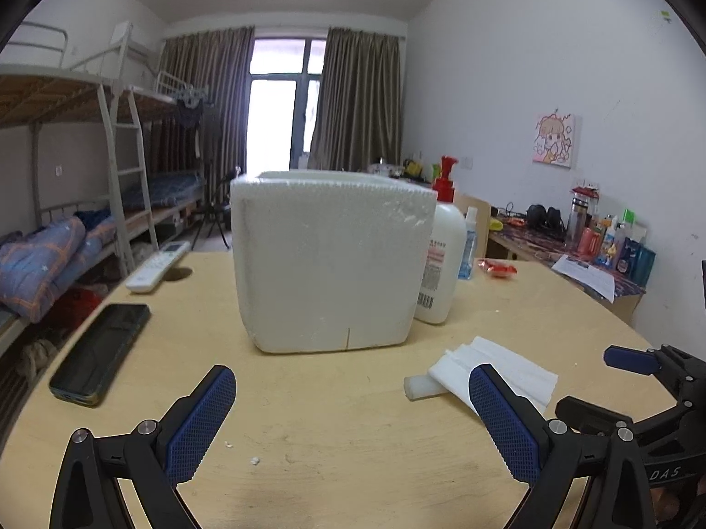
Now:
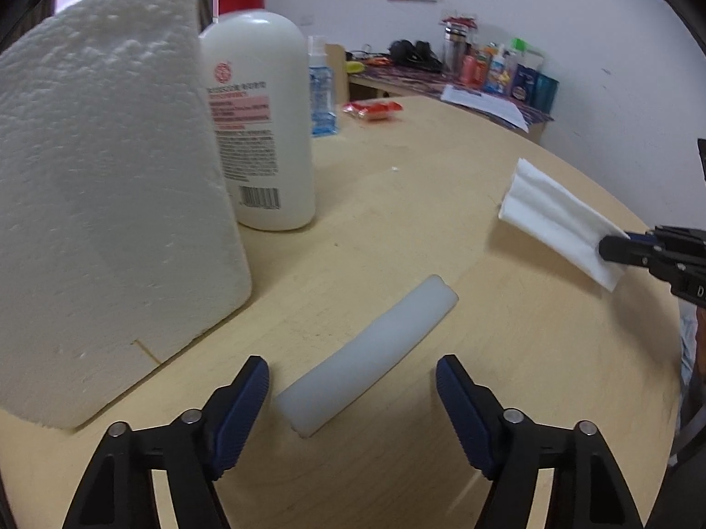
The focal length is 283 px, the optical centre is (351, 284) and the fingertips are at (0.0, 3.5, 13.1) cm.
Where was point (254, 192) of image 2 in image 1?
[421, 296]
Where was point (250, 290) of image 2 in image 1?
[405, 339]
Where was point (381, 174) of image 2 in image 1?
[487, 311]
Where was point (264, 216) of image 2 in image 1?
[421, 310]
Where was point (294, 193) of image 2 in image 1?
[440, 304]
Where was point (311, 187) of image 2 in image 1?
[449, 305]
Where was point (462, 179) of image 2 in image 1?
[538, 329]
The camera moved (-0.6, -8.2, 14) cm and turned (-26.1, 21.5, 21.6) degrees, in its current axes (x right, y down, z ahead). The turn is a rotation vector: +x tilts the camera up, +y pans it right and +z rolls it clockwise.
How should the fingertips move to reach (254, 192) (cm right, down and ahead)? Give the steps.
In image 1: (421, 296)
Lens distortion: too large to triangulate
Estimated depth ≈ 16.2 cm
Right of the camera ≈ -6.0 cm
Down from the camera ≈ -5.7 cm
Offset = (right, down, depth) - fingertips = (-6.0, -5.7, 16.2) - (0.0, 3.5, 13.1) = (-6.0, -9.2, 3.1) cm
Between the fingers? no
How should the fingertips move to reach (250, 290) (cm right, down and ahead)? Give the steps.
In image 1: (405, 339)
Lens distortion: small
Corrected for the turn = (405, 339) rotated by (26.1, -21.5, -21.6) degrees = (290, 205)
Disparity in y = 205 - 290 = -85 px
Pixels from centre = 205 - 284 = -79 px
Depth = (focal length * move down - pixels from centre * move ahead) / disparity = (283 * (-8.2) - (-79) * 14) / (-85) = (-2320.6 - (-1106)) / (-85) = -1214.6 / (-85) = 14.3 cm
Right of the camera ≈ -5.3 cm
Down from the camera ≈ 0.3 cm
Offset = (right, down, depth) - fingertips = (-5.3, 0.3, 14.3) - (0.0, 3.5, 13.1) = (-5.3, -3.2, 1.2) cm
Between the fingers? no
